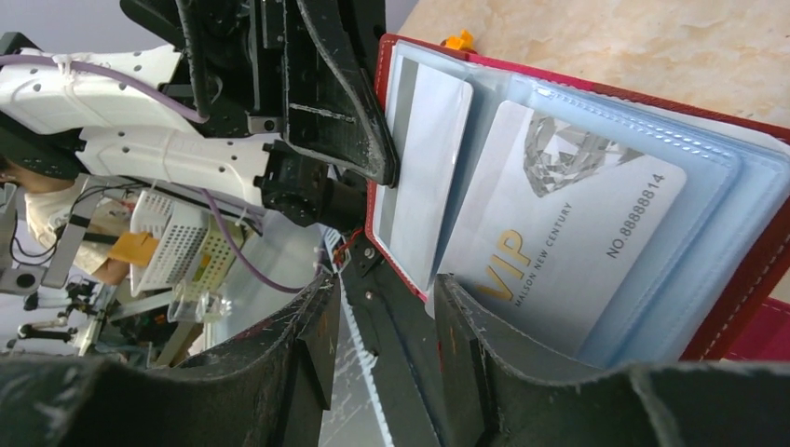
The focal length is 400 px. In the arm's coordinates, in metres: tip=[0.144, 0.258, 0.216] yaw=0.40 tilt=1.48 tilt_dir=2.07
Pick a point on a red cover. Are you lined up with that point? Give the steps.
Red cover: pixel (764, 267)
Where the gripper would land, going straight down: (614, 367)
Gap right in the image ~ 0.100 m
Gap up in the image ~ -0.022 m (measured in the arm's xy plane; from this camera angle, the point appears above the landing spot)
Image right, in the arm's axes = (cos(yaw), sin(yaw)) = (cos(0.40), sin(0.40)) = (0.921, 0.389)
Image up, in the arm's axes = (-sin(yaw), cos(yaw)) = (-0.389, 0.921)
Move = gap right * image right + gap up * image up = 0.100 * (0.921, 0.389) + (-0.022) * (-0.389, 0.921) = (0.101, 0.019) m
Goal = tip + move = (0.144, 0.258) + (0.101, 0.019) = (0.245, 0.277) m
Distance to move = sqrt(0.101**2 + 0.019**2) = 0.103 m
Lined up (within 0.02 m)? 0.103 >= 0.02, so no
